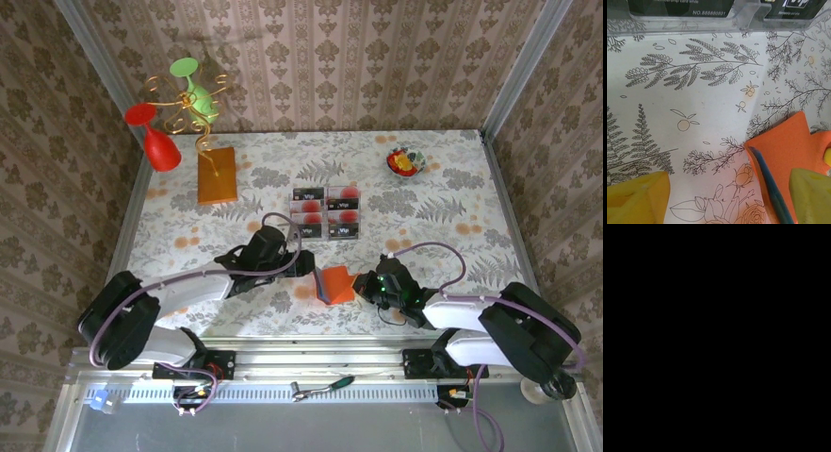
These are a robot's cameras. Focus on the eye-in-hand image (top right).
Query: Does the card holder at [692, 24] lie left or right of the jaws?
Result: left
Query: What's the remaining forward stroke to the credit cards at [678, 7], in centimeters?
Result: 6.6
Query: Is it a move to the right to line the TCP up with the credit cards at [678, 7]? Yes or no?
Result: no
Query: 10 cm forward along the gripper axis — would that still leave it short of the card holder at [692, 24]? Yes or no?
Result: no
